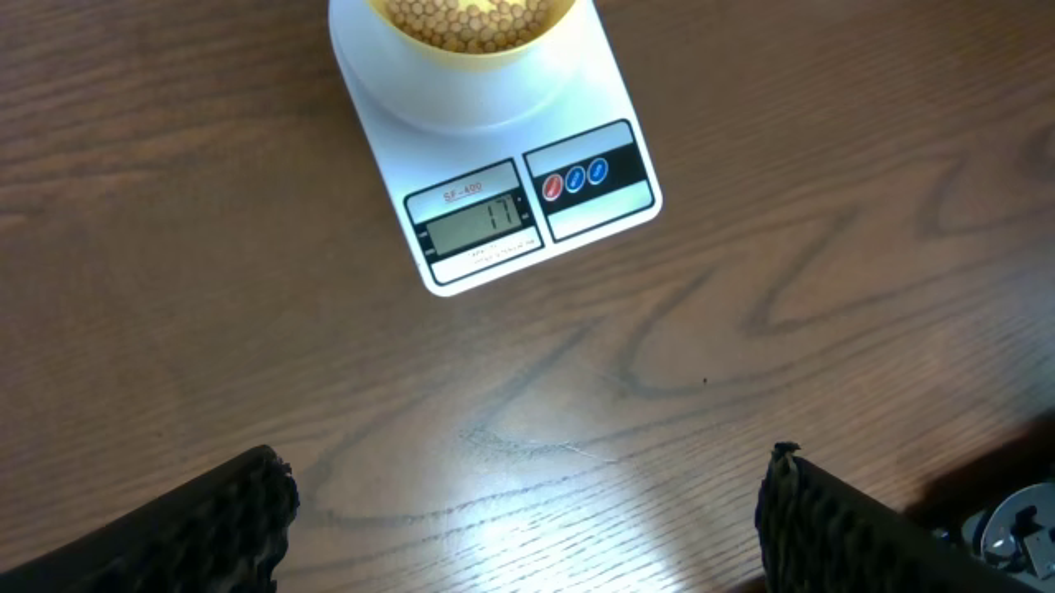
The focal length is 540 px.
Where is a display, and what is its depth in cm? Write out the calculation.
Location: (488, 219)
Opposite edges: (433, 240), (515, 209)
Size in the image = √((515 − 433)² + (240 − 209)²) = 88 px
Physical size ≈ 5.0 cm
Depth = focal length × physical size / size in the image = 540 × 5.0 / 88 = 30.7 cm
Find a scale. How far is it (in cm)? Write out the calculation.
Location: (506, 142)
Opposite edges: (375, 155), (615, 64)
Size in the image = √((615 − 375)² + (155 − 64)²) = 257 px
Physical size ≈ 15.0 cm
Depth = focal length × physical size / size in the image = 540 × 15.0 / 257 = 31.5 cm
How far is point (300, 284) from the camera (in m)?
0.316
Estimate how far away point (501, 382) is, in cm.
32.7
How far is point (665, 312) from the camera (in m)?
0.339
